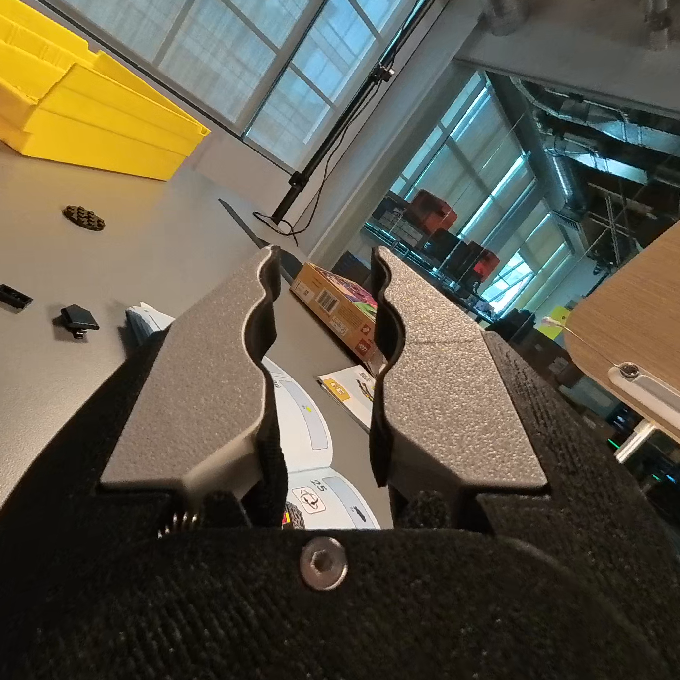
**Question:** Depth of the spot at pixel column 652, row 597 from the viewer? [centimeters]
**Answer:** I'd say 5.7cm.

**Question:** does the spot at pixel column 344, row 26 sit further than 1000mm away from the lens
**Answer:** Yes.

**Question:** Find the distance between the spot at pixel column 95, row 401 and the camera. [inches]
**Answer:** The depth is 3.1in.

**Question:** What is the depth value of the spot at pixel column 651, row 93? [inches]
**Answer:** 92.3in or so.

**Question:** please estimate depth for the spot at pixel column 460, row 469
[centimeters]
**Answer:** Close to 6.9cm.

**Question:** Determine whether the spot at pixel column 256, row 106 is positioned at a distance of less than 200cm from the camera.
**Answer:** No.

